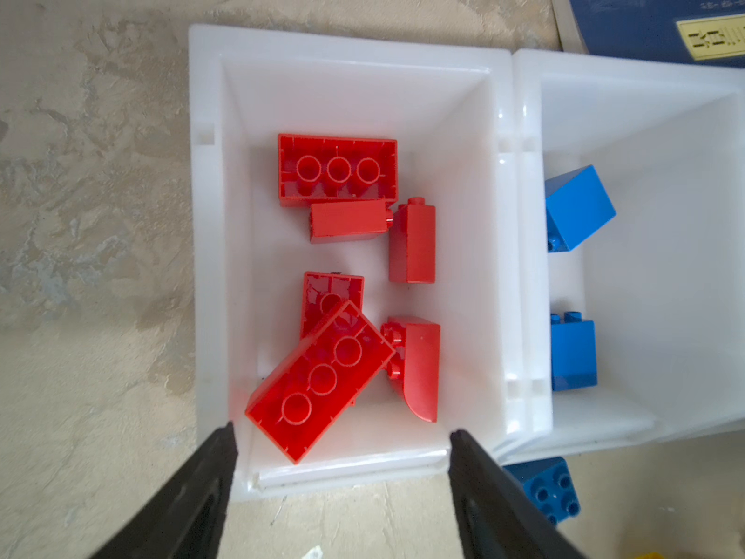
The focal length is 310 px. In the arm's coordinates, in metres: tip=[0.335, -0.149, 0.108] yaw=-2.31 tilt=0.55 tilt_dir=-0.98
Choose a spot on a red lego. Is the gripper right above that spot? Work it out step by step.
Red lego: pixel (338, 357)
Spot straight below the gripper: (325, 400)
Error right in the image: about 0.006 m
Error up in the image: about 0.017 m
Image right, in the arm's axes = (cos(yaw), sin(yaw)) = (cos(-2.31), sin(-2.31)) = (-0.674, -0.739)
Image up, in the arm's axes = (-sin(yaw), cos(yaw)) = (0.739, -0.674)
Move = error right * image right + error up * image up = 0.006 * (-0.674, -0.739) + 0.017 * (0.739, -0.674) = (0.009, -0.016) m
New position = tip + move = (0.335, -0.149) + (0.009, -0.016) = (0.344, -0.165) m
Distance to move = sqrt(0.009^2 + (-0.016)^2) = 0.018 m
Lined up (within 0.02 m)? 0.018 < 0.02, so yes
